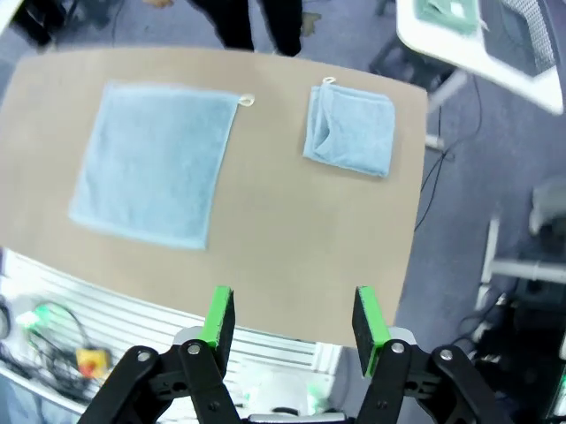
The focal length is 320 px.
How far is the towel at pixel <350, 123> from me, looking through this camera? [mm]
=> 627 mm
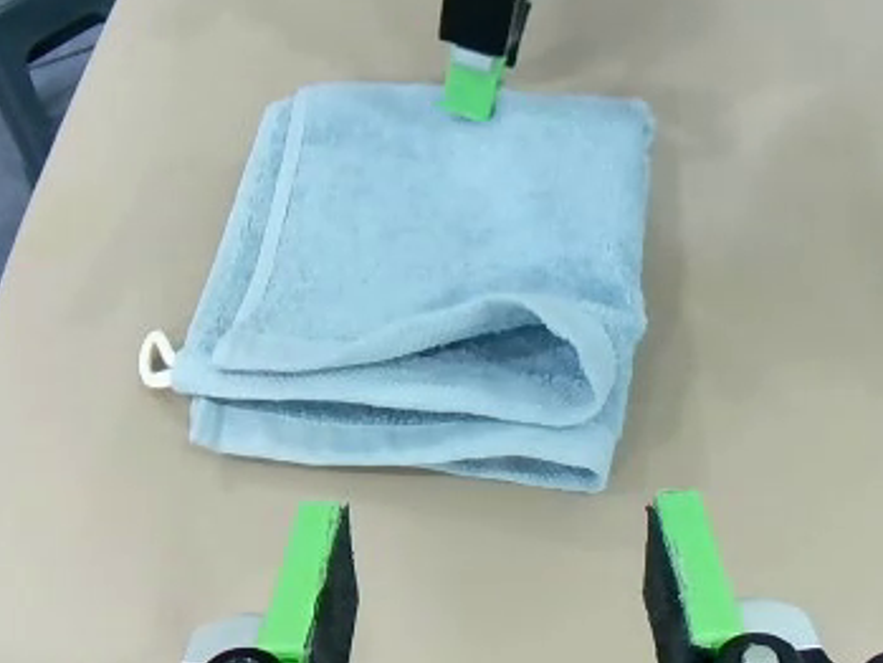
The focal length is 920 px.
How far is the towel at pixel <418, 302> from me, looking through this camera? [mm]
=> 379 mm
